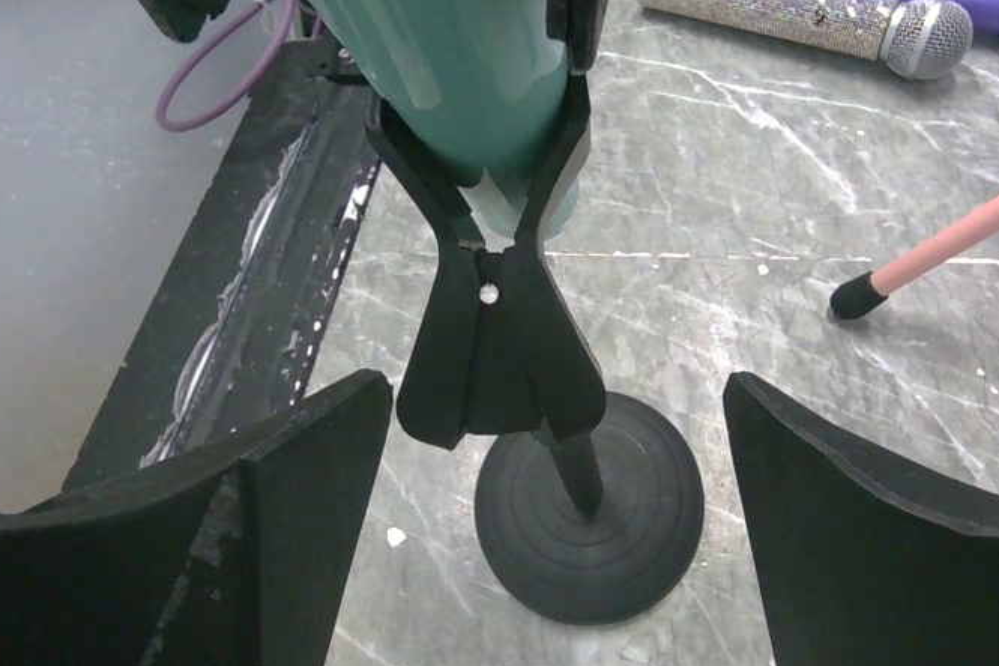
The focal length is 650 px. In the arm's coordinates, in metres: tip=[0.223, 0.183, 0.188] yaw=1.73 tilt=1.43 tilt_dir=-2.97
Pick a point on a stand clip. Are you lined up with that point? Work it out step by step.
Stand clip: at (499, 328)
Going straight down, the gripper lands at: (551, 390)
Error right in the picture ≈ -0.005 m
Error up in the picture ≈ 0.000 m
Picture right, in the arm's axes = (cos(yaw), sin(yaw)) = (cos(1.73), sin(1.73)) = (-0.159, 0.987)
Picture up, in the arm's axes = (-sin(yaw), cos(yaw)) = (-0.987, -0.159)
Move = error right * picture right + error up * picture up = -0.005 * (-0.159, 0.987) + 0.000 * (-0.987, -0.159) = (0.001, -0.005) m
New position = tip + move = (0.223, 0.183) + (0.001, -0.005) = (0.224, 0.178) m
Length of the move = sqrt(0.001^2 + (-0.005)^2) = 0.005 m
Lined up (within 0.02 m)? 0.005 < 0.02, so yes
